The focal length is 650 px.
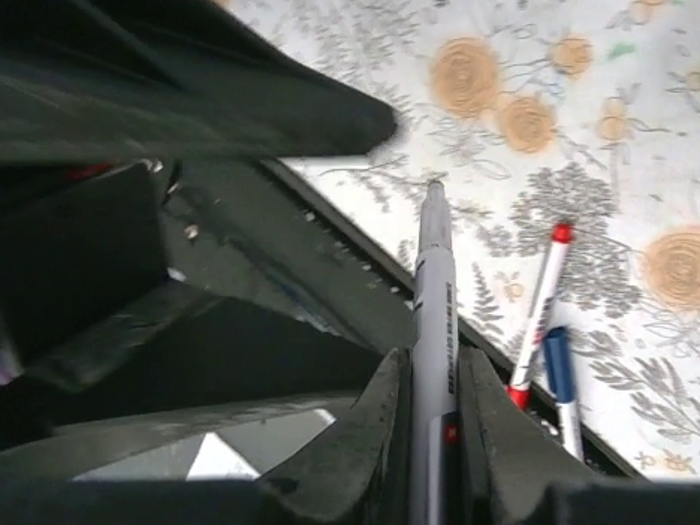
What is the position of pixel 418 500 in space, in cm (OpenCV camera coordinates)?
(1.1, 3.8, 10.0)

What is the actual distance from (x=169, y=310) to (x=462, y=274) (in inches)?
8.53

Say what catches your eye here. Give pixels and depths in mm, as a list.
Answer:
- white marker (434, 287): 148 mm

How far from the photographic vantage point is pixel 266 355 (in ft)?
0.544

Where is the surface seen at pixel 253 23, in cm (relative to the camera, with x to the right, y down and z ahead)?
(-5.6, -14.1, 39.7)

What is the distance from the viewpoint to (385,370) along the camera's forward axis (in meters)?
0.120

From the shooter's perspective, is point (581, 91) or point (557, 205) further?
point (557, 205)

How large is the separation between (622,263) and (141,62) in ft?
0.839

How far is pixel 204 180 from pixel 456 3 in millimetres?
219

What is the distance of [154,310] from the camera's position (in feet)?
0.602

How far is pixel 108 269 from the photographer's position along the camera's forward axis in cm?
18.1

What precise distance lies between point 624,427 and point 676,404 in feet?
0.108

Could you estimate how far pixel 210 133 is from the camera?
0.117m

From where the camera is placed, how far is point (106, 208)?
6.93 inches

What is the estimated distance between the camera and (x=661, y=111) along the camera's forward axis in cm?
27.8

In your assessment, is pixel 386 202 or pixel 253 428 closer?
pixel 386 202

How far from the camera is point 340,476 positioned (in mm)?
74

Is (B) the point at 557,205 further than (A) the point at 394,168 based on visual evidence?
No
